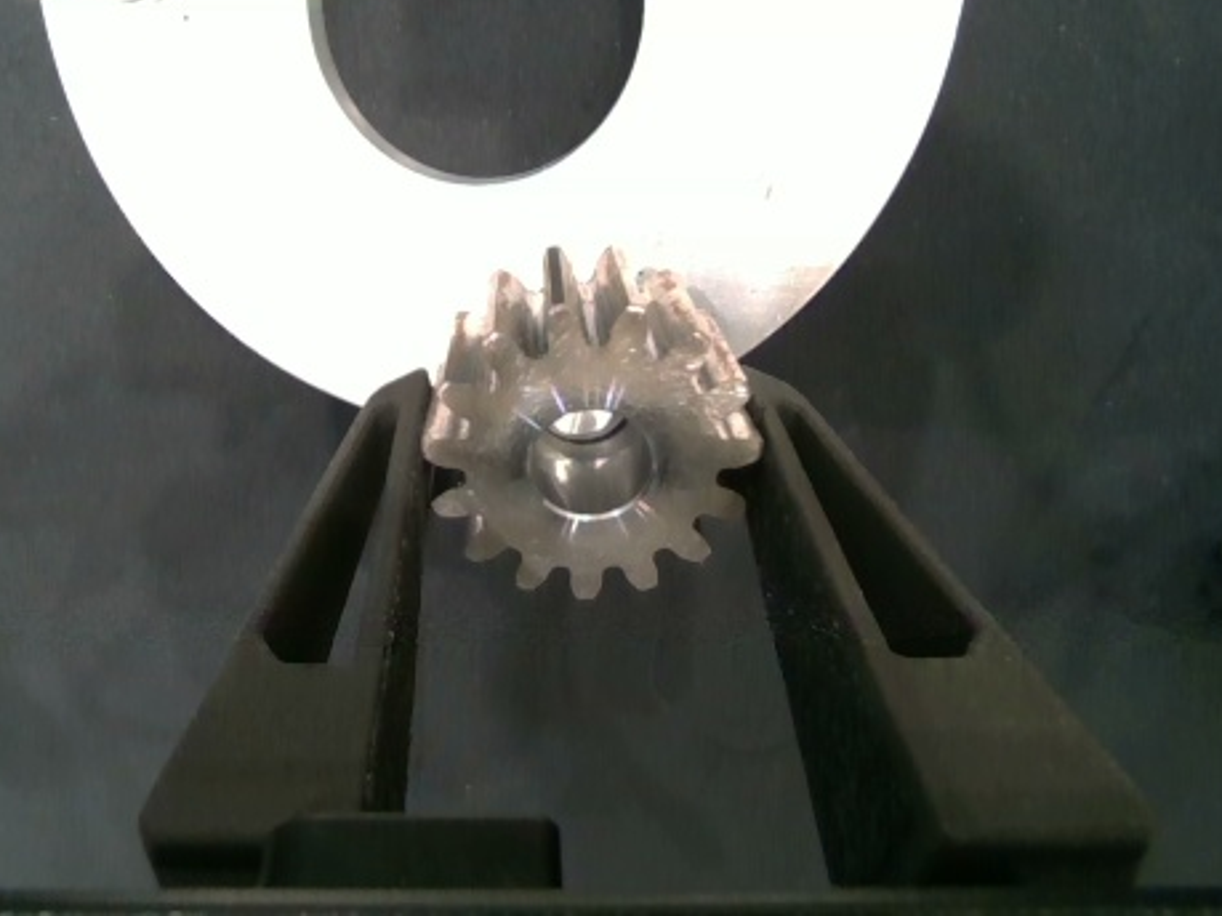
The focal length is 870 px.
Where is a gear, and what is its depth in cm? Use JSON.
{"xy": [587, 456], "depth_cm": 10.7}
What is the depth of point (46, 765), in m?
0.23
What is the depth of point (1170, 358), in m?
0.14
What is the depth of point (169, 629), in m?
0.20
